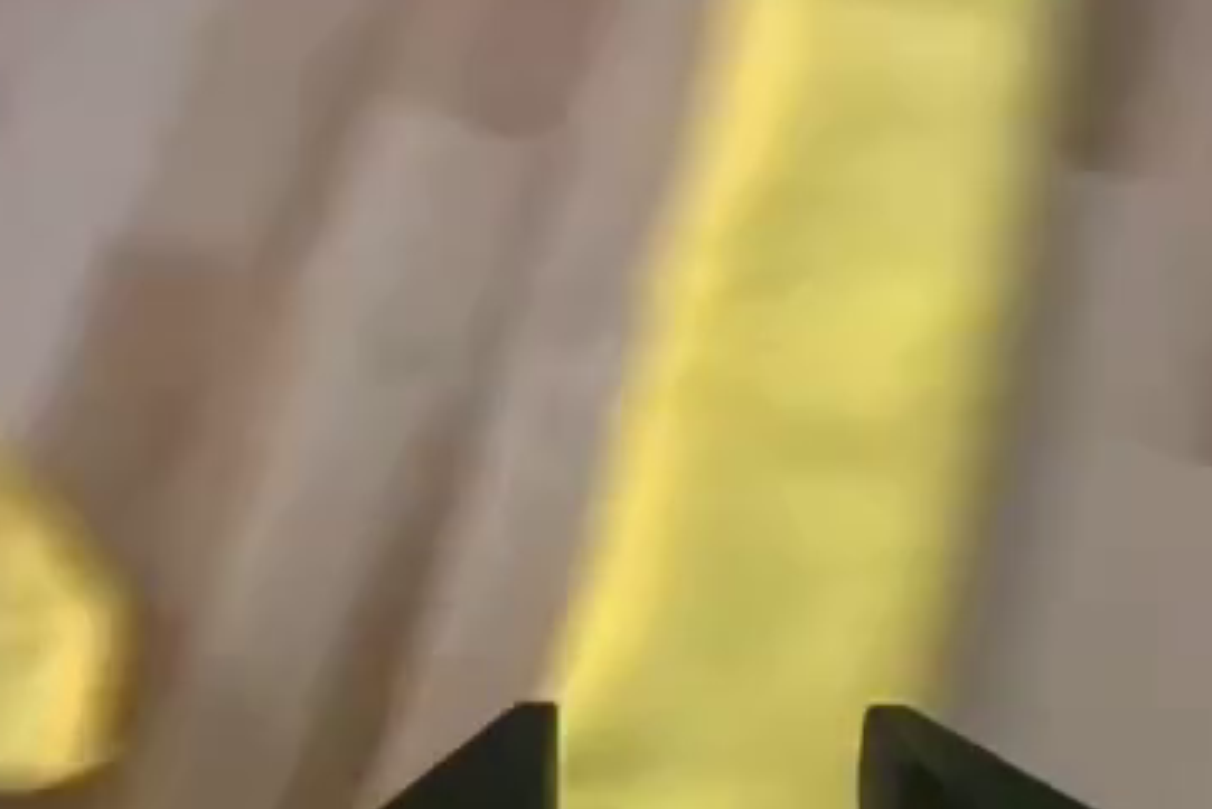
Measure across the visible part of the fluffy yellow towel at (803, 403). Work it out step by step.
Physical size ≈ 7.9 cm
Opposite edges: (641, 364), (984, 448)
Size in pixels = √((984 - 641)² + (448 - 364)²) = 353 px
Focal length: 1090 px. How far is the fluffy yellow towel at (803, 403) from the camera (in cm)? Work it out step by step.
Distance from the camera = focal length × physical size / size in pixels = 1090 × 7.9 / 353 = 24.4 cm
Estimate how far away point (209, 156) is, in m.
0.226
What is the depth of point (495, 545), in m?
0.226
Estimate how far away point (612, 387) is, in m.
0.233
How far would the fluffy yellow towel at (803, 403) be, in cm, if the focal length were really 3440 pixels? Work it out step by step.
Distance from the camera = focal length × physical size / size in pixels = 3440 × 7.9 / 353 = 77.0 cm
